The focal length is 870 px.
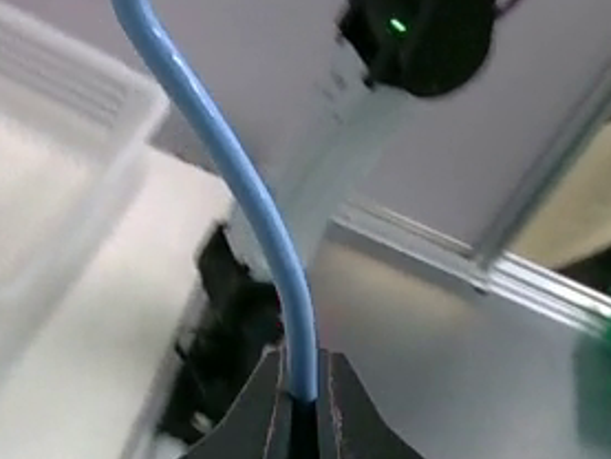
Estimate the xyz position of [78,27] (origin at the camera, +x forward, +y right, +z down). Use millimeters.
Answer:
(973, -252, -224)

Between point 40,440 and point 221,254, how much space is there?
0.670ft

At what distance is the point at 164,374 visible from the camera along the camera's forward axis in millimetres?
767

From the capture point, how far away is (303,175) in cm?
63.1

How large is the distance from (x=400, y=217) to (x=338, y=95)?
0.46 m

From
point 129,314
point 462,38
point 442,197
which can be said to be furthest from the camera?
point 442,197

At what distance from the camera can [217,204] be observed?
954 mm

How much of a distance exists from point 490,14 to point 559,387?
54.9cm

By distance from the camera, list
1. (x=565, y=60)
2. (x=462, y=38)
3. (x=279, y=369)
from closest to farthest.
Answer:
(x=279, y=369) → (x=462, y=38) → (x=565, y=60)

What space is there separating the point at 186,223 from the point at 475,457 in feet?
1.24

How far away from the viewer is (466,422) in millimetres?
864

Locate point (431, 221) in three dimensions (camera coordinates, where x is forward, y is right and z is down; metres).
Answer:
(1.045, 0.152, -0.009)

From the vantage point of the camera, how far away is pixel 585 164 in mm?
1590

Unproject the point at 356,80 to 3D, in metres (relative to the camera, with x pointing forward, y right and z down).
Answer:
(0.582, 0.034, -0.099)

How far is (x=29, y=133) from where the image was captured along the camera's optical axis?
91.1cm

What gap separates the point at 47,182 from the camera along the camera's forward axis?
2.866ft

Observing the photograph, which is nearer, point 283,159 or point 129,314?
point 283,159

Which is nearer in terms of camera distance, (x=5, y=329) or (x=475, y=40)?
(x=475, y=40)

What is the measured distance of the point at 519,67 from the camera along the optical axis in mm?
901

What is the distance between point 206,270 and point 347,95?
0.22 m

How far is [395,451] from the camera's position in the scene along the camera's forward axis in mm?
96

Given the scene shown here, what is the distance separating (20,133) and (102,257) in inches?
6.90

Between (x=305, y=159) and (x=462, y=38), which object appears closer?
(x=462, y=38)
